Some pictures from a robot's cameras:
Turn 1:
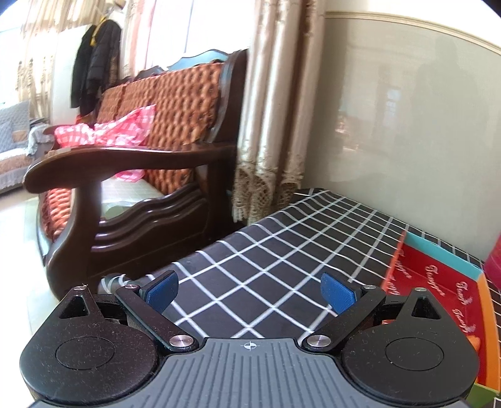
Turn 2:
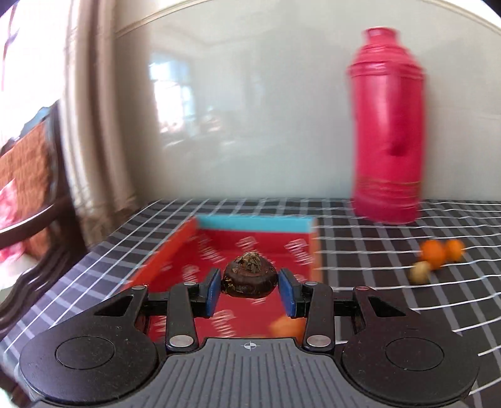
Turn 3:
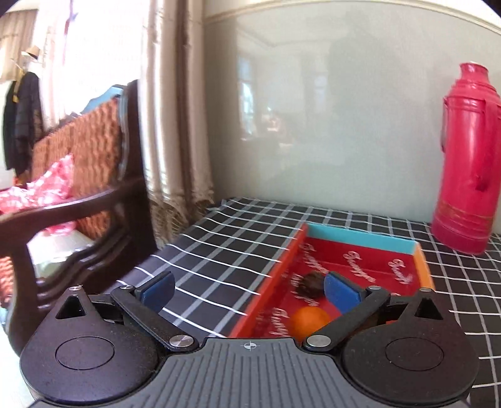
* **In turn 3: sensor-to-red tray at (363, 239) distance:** 29.1 centimeters
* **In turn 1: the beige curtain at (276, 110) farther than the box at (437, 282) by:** 24.2 centimeters
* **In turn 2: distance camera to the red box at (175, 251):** 27.4 centimeters
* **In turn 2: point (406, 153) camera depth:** 31.0 centimeters
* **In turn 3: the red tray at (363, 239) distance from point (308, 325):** 16.2 centimeters
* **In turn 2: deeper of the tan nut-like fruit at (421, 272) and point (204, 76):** Point (204, 76)
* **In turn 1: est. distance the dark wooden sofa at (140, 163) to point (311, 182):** 46.3 centimeters
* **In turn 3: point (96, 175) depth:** 64.9 centimeters
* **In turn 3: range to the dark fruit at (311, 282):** 25.8 centimeters
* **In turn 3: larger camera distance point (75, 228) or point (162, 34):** Point (75, 228)
